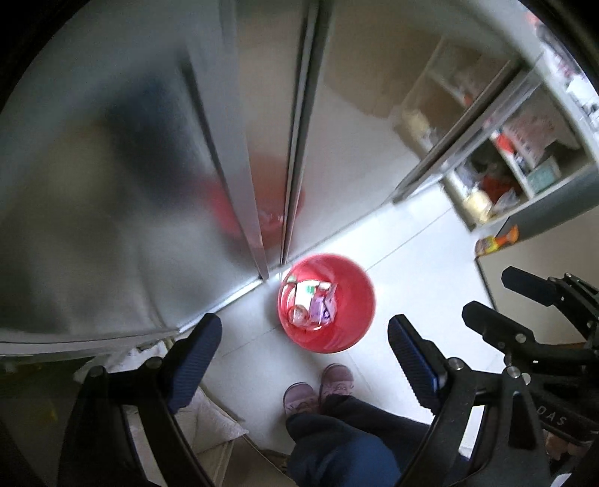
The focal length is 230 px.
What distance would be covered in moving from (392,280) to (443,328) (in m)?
0.273

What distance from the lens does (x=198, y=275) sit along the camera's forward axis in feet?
0.985

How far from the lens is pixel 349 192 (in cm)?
38.1

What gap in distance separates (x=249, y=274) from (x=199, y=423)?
0.415 metres

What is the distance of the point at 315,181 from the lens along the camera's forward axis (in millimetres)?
263

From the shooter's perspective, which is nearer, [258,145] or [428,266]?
[258,145]

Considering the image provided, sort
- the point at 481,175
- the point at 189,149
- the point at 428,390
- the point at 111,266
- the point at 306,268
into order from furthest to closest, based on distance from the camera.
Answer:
1. the point at 481,175
2. the point at 306,268
3. the point at 111,266
4. the point at 189,149
5. the point at 428,390

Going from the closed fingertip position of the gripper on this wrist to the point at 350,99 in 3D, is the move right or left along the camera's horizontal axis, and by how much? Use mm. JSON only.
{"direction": "right", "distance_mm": 38}

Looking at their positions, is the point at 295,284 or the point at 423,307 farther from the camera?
the point at 423,307

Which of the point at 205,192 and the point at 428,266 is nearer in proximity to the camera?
the point at 205,192

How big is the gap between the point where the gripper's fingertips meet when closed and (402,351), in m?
0.063

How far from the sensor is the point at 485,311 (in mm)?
89

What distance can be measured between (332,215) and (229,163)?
1.157 feet

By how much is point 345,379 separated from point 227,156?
2.066ft

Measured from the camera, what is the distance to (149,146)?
0.083 meters

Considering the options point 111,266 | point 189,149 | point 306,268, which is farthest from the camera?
point 306,268

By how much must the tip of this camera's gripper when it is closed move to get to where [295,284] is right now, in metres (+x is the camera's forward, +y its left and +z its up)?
(0.438, 0.017, -0.046)

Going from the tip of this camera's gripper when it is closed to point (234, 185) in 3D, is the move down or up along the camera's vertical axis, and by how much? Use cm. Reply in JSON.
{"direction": "up", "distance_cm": 8.2}

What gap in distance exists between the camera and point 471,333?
0.660 m

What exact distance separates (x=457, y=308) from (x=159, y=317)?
35.49 inches

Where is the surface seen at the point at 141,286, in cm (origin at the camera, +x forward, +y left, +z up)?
(21.0, 18.1, -3.9)

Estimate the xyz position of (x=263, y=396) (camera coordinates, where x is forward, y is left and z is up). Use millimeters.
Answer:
(555, 110, -413)

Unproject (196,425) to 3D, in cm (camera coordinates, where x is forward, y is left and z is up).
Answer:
(40.3, 26.4, -43.4)

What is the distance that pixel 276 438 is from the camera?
51.8 cm

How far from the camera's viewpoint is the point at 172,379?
5.9cm

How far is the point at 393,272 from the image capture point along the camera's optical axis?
686mm

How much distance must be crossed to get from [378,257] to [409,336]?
0.641 metres
